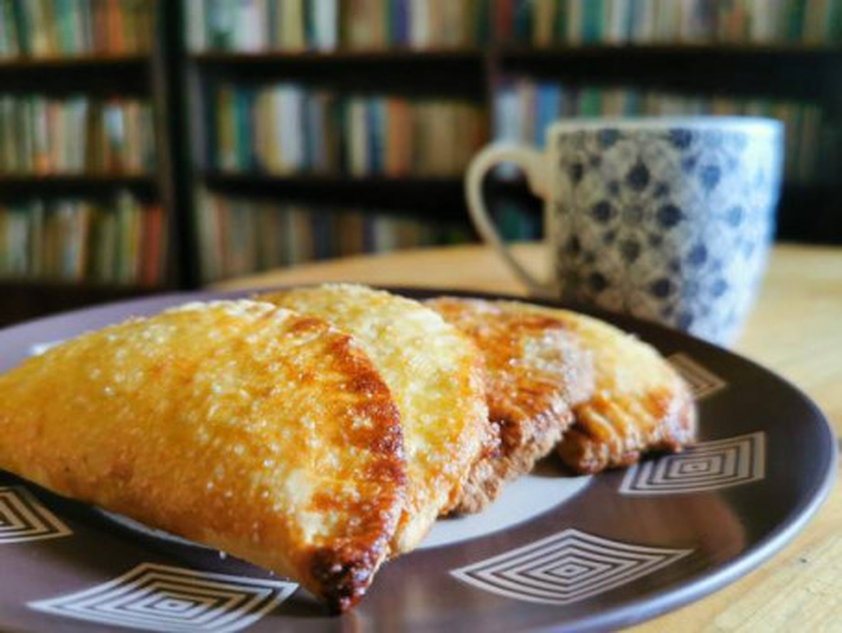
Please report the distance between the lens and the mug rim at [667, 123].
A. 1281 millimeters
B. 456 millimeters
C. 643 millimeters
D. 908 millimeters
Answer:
B.
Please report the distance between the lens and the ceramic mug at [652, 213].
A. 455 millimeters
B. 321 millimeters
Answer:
A.
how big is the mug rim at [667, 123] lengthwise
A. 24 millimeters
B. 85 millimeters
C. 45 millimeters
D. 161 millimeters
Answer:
B.
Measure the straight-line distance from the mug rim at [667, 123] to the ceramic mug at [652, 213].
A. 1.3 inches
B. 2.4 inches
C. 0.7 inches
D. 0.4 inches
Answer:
A.
